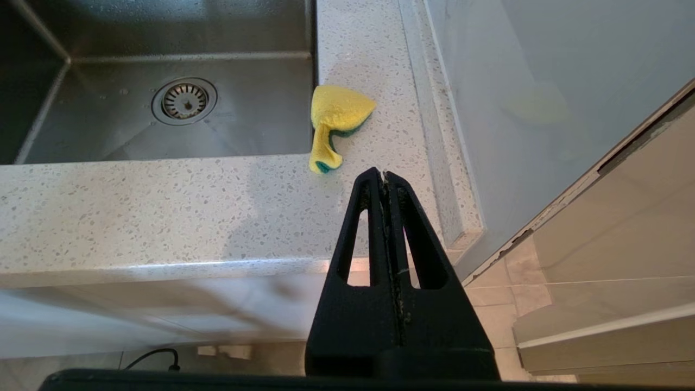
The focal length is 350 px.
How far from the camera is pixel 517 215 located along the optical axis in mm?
235

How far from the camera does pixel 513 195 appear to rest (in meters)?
0.239

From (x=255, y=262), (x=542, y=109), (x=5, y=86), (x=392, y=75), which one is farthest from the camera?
(x=5, y=86)

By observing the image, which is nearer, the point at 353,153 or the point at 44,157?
the point at 353,153

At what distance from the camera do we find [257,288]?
0.367 meters

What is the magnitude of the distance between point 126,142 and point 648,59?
65.0cm

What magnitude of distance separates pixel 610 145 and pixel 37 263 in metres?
0.416

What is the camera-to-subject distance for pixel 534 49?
0.680 feet

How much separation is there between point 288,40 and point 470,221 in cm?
50.3

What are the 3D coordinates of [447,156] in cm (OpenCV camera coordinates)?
(8.8, -3.7, 31.9)

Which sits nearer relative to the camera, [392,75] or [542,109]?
[542,109]

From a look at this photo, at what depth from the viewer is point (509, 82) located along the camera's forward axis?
0.781ft

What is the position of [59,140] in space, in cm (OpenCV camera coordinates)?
(-48.0, -9.4, 57.1)

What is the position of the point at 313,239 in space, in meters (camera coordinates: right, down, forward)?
(-0.032, 0.036, 0.300)

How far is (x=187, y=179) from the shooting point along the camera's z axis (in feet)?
1.086

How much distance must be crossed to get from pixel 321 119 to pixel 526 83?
0.182 meters

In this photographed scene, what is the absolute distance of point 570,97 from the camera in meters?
0.178

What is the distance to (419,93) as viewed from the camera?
0.385 m

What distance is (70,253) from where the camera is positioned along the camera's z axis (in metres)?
0.299

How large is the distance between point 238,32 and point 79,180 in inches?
15.51

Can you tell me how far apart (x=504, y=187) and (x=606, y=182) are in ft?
0.263

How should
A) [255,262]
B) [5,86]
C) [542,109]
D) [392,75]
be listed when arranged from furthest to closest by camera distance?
[5,86]
[392,75]
[255,262]
[542,109]

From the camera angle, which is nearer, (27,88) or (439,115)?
(439,115)
